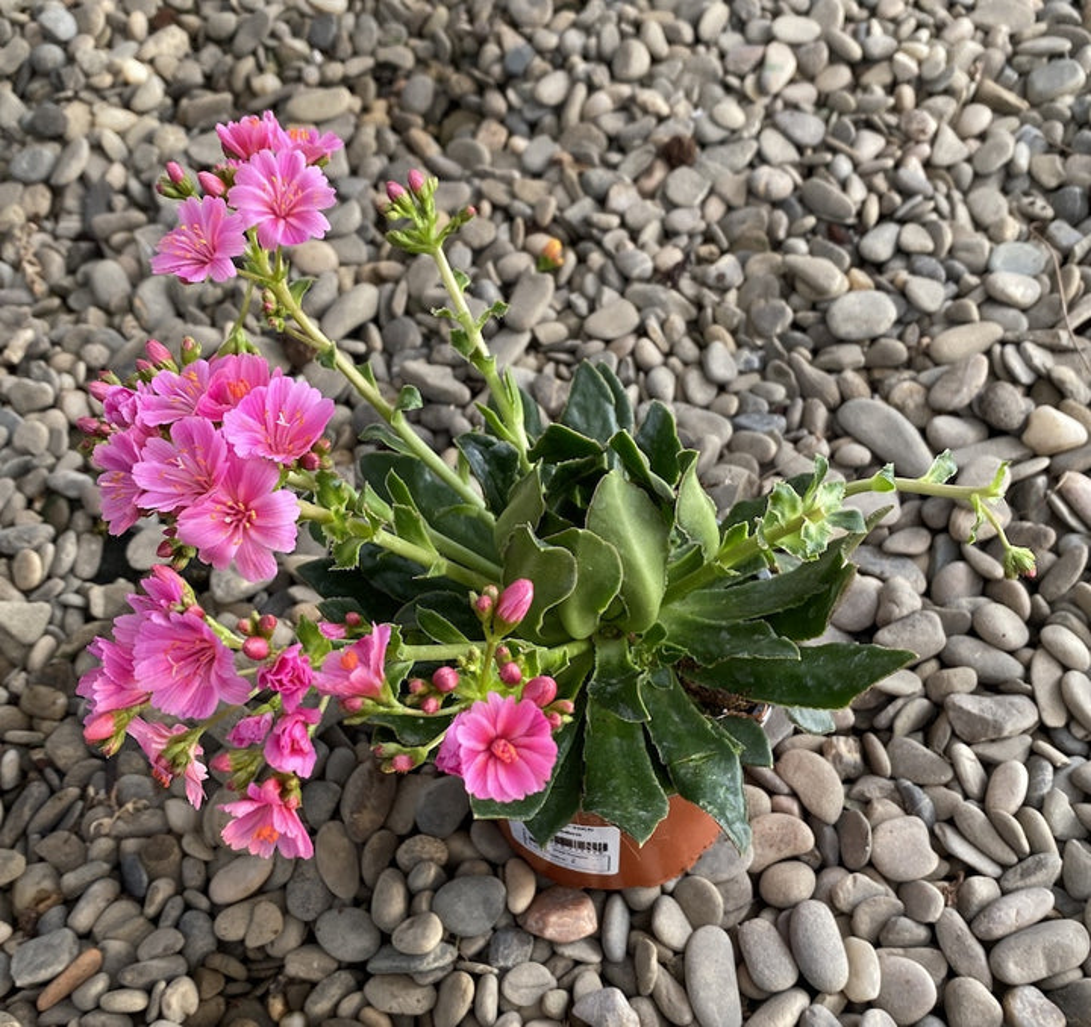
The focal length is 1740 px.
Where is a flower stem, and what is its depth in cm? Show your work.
Position in the image: (484, 359)
Edge pixels: (435, 247), (529, 468)
Apparent span = sqrt((529 - 435)**2 + (468 - 247)**2) = 240 px
Physical span ~ 11.6 cm
Distance = focal length * physical span / apparent span = 1740 * 11.6 / 240 = 84.1 cm
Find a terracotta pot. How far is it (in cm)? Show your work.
Position in the image: (617, 849)
Edge pixels: (518, 855), (718, 836)
Apparent span = sqrt((718 - 518)**2 + (855 - 836)**2) = 201 px
Physical span ~ 10.4 cm
Distance = focal length * physical span / apparent span = 1740 * 10.4 / 201 = 90.0 cm
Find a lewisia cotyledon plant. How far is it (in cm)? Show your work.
Position in the image: (443, 559)
Edge pixels: (87, 423), (844, 703)
Apparent span = sqrt((844 - 87)**2 + (703 - 423)**2) = 807 px
Physical span ~ 36.6 cm
Distance = focal length * physical span / apparent span = 1740 * 36.6 / 807 = 78.9 cm
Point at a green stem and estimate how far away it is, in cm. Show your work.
Position in the image: (372, 396)
Edge pixels: (265, 280), (490, 520)
Apparent span = sqrt((490 - 265)**2 + (520 - 280)**2) = 329 px
Physical span ~ 15.2 cm
Distance = focal length * physical span / apparent span = 1740 * 15.2 / 329 = 80.4 cm
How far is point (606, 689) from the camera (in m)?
0.82
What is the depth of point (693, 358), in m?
1.18
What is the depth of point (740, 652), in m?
0.81
